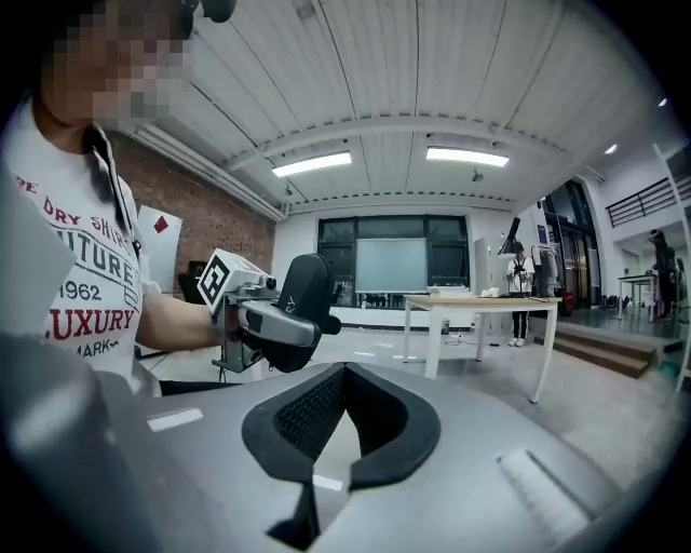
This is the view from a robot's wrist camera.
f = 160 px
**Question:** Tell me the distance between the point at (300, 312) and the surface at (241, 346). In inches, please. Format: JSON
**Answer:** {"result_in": 3.7}

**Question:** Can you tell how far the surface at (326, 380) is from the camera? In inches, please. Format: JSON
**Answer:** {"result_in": 3.3}

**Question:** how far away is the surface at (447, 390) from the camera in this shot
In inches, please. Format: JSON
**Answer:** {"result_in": 2.4}

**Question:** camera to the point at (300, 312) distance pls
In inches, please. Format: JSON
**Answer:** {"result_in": 6.9}

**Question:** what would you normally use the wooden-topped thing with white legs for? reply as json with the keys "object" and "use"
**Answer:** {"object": "table", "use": "putting things on or working at"}

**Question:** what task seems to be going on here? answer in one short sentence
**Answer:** someone seems to be operating handheld grippers, though it's not clear for what.

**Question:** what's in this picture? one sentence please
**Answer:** a fisheye view of a large room with a brick wall and a light wooden table, where someone in a white printed t-shirt is on the left by a black and grey handheld device, and other people stand in the background.

